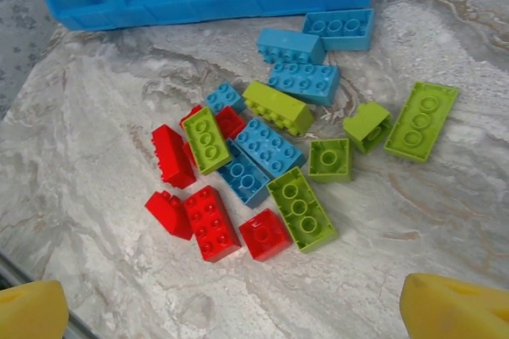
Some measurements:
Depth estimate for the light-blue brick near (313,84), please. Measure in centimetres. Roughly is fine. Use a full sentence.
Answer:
The camera sees the light-blue brick near (313,84) at a depth of 31 centimetres.
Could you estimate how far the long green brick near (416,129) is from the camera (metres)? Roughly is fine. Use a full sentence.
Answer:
Relative to the camera, the long green brick near (416,129) sits at a depth of 0.27 metres.
